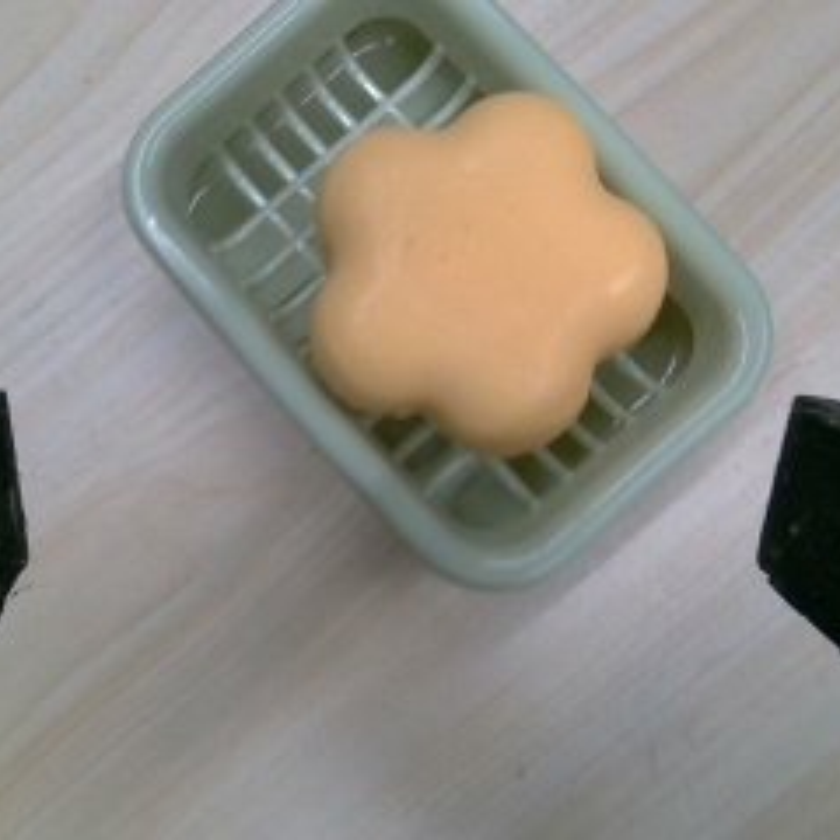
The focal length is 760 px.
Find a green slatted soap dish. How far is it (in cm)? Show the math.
Pixel: (701, 306)
Edge pixels: (285, 406), (603, 115)
Size in pixels = √((603 - 285)² + (406 - 115)²) = 431 px
True size ≈ 8.3 cm
Distance = focal length · true size / size in pixels = 760 · 8.3 / 431 = 14.6 cm
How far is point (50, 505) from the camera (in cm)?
18.3
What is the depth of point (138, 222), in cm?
15.1
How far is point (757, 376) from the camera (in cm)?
14.6
